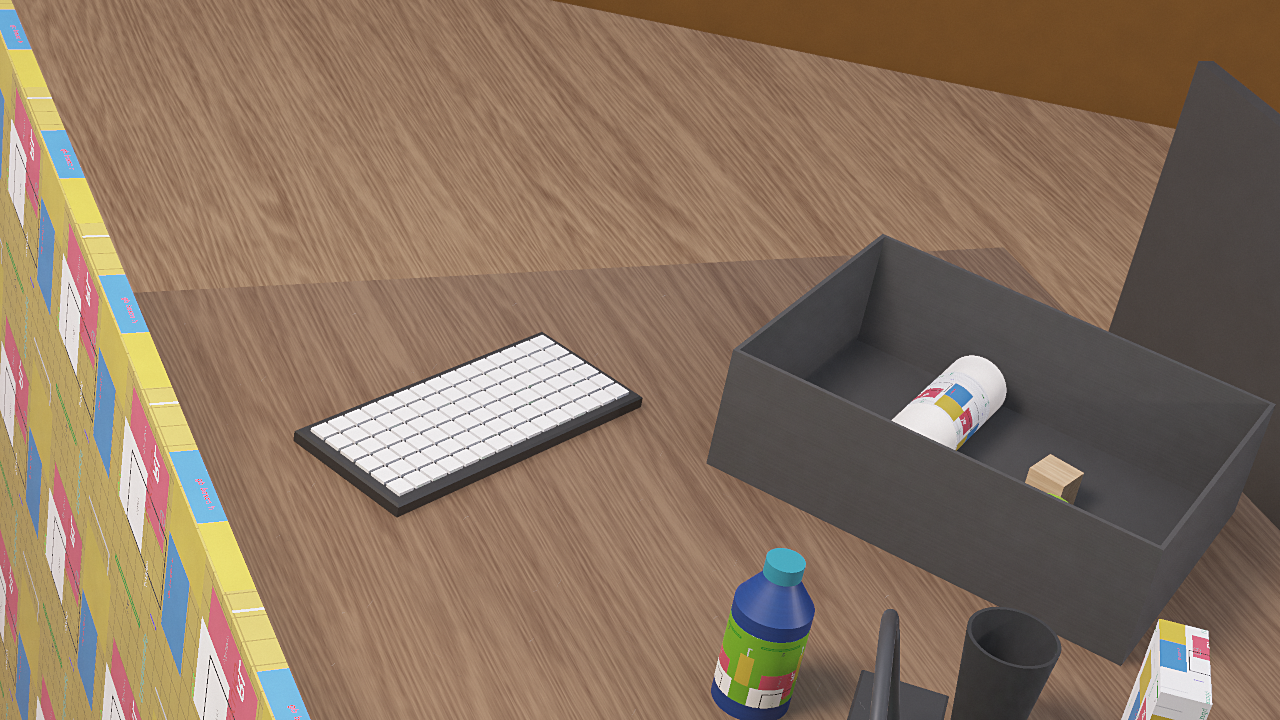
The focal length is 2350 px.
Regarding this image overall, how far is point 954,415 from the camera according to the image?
6.911 ft

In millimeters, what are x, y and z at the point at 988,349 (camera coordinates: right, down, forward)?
(331, -10, 2227)

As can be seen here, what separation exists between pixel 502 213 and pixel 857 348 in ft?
5.901

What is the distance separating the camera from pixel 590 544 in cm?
194.0

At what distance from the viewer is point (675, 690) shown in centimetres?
180.1

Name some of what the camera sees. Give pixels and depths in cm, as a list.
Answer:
- keyboard (466, 422): 202.9 cm

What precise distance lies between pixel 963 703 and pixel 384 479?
50.8 cm

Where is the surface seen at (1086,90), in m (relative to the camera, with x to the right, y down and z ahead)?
(0.915, -0.552, 4.807)

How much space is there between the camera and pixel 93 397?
1.631 meters

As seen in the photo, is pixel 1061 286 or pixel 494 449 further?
pixel 1061 286

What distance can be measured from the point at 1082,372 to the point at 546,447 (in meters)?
0.518

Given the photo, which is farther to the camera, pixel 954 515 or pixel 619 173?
pixel 619 173

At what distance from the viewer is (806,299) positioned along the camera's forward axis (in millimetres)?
2113

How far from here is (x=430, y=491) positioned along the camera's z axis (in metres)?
1.941

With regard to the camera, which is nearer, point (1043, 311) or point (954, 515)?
point (954, 515)

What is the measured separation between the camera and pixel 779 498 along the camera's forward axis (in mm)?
2046

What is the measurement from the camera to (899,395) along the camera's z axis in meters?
2.225

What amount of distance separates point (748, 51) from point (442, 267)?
3.932ft
